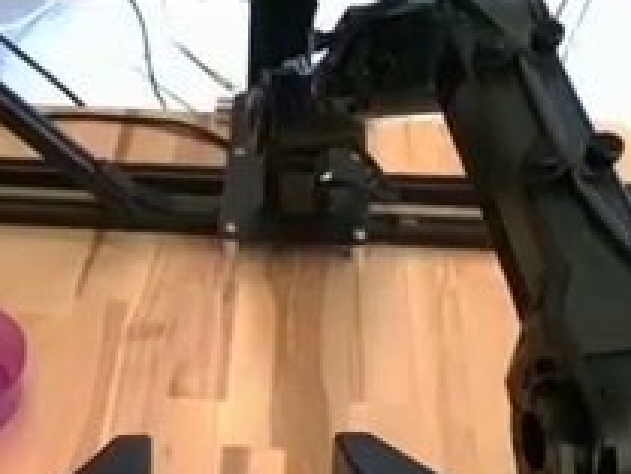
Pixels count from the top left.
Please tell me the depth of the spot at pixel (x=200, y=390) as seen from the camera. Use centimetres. Approx. 73.0 centimetres.
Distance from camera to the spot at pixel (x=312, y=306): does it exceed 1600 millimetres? No.
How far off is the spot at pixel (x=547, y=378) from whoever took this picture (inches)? Approx. 14.2 inches.
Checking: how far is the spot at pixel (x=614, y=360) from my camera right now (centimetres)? Approx. 35.0 centimetres.
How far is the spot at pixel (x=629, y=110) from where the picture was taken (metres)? Approx. 2.721 metres.
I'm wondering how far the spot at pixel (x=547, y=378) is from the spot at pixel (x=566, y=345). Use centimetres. Approx. 1.4 centimetres.
